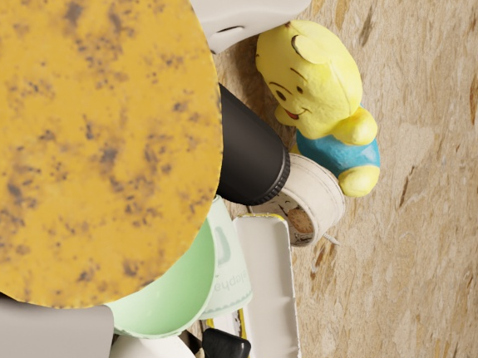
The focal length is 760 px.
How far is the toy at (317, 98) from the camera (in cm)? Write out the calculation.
Opposite edges: (290, 21), (359, 197)
True size ~ 20.1 cm
Size in the image = sqrt((359 - 290)**2 + (197 - 21)**2) = 189 px
Depth = focal length * true size / size in the image = 760 * 20.1 / 189 = 80.8 cm
